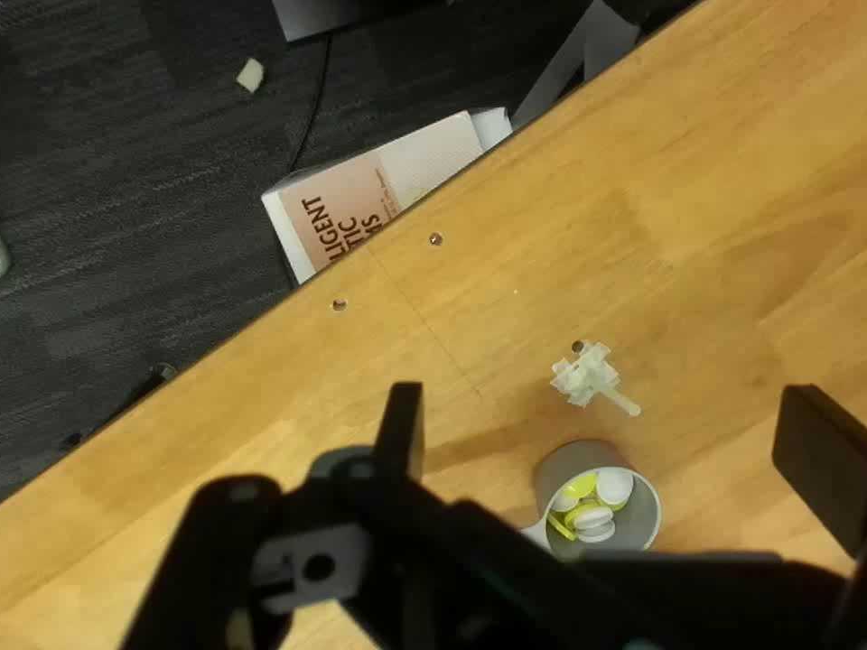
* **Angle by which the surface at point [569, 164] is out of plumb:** 90 deg
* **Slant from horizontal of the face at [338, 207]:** 1 deg
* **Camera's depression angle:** 73 deg
